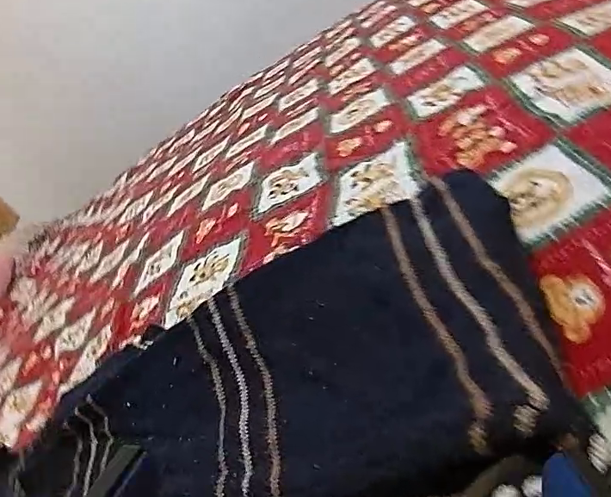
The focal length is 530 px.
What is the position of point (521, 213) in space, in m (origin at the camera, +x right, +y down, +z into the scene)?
(0.126, -0.023, 0.294)

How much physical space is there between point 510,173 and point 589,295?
0.133 meters

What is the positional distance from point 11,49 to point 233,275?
2.122 meters

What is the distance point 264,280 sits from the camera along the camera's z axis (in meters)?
0.324

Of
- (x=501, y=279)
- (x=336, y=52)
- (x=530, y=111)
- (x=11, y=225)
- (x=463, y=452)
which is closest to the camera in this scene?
(x=463, y=452)

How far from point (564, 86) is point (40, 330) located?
811 mm

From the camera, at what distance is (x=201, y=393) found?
1.049 feet

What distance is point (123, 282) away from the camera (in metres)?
0.650

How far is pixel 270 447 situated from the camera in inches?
9.93

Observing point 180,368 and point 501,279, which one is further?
point 180,368

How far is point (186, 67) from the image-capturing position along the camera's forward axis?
2109 millimetres

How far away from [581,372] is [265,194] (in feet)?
1.418

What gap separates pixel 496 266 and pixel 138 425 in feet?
0.843

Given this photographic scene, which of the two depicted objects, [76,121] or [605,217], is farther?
[76,121]

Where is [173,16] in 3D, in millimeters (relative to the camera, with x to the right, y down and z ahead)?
(-560, -974, 2021)

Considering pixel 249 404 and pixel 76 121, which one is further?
pixel 76 121

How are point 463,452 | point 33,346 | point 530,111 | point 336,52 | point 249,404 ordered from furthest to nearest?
1. point 336,52
2. point 33,346
3. point 530,111
4. point 249,404
5. point 463,452

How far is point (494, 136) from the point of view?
0.381 m

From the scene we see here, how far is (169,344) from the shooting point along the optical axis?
345 mm

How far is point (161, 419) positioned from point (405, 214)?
204 mm

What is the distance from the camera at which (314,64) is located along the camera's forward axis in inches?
39.59

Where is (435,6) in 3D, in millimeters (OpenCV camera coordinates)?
(207, -407, 796)

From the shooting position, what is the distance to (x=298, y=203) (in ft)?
1.689
